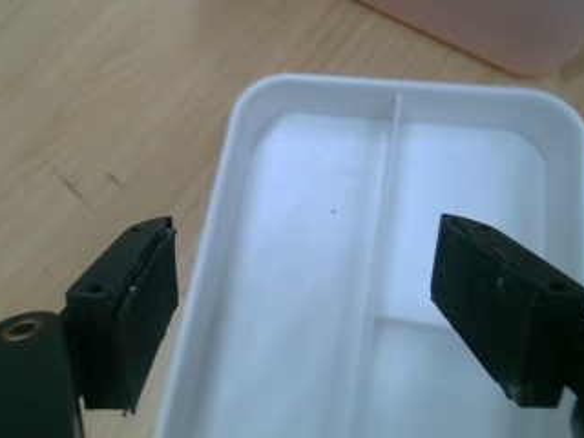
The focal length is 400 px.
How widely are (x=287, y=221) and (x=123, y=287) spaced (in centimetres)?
14.2

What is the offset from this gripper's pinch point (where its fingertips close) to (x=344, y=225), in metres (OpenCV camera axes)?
(0.024, -0.004, 0.089)

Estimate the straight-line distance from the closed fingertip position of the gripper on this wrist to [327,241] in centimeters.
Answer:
8.9

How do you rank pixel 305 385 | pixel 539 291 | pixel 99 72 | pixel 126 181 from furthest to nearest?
1. pixel 99 72
2. pixel 126 181
3. pixel 305 385
4. pixel 539 291

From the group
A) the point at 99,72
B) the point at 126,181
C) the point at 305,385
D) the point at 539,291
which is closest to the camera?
the point at 539,291

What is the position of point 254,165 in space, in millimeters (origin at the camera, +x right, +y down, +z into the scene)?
(-21, -30, 218)

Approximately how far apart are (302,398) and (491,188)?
0.136m

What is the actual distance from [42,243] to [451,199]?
8.87 inches

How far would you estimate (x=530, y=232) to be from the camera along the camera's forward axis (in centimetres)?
19.4

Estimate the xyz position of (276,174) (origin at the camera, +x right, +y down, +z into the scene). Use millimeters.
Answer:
(-9, -24, 215)

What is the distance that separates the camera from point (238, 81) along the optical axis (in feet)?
0.772

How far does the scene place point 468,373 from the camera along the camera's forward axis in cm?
17.9

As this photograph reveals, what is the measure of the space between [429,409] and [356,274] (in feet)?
0.216

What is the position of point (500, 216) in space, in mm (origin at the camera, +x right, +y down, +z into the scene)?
(100, -1, 197)

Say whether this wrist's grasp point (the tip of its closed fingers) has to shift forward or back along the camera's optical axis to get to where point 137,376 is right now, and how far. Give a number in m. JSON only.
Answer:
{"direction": "back", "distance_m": 0.042}

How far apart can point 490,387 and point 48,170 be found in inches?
10.36

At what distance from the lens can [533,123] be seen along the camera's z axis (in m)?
0.203

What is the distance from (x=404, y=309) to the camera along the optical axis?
0.619 ft

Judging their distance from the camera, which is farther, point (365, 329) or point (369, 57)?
point (369, 57)

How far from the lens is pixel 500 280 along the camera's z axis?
0.080 m

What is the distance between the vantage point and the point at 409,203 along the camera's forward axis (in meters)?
0.203

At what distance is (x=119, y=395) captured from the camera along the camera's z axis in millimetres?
69

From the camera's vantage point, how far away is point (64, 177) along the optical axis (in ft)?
0.755

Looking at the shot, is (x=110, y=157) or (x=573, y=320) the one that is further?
(x=110, y=157)

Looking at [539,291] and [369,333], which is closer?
[539,291]

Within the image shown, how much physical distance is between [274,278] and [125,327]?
0.135 m

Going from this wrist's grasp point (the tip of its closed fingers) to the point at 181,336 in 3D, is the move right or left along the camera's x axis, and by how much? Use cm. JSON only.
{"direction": "left", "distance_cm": 5.1}
